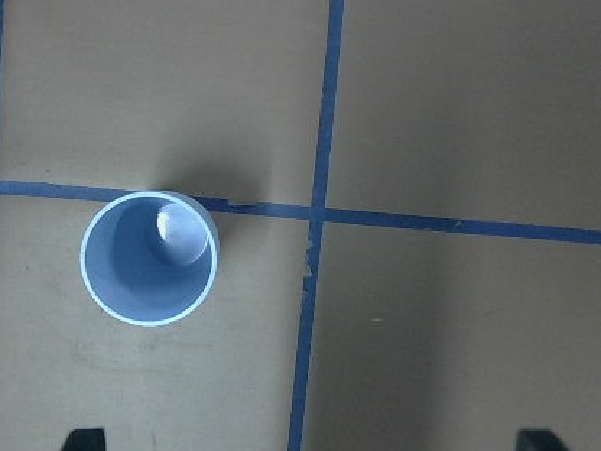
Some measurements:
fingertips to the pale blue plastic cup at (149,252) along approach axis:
322 millimetres
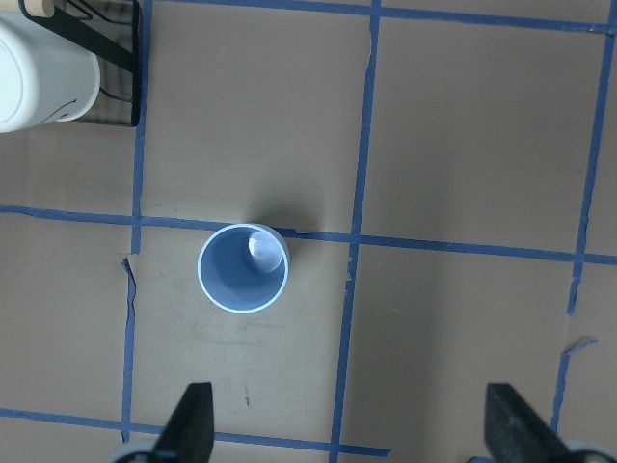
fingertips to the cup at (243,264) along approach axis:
324 millimetres
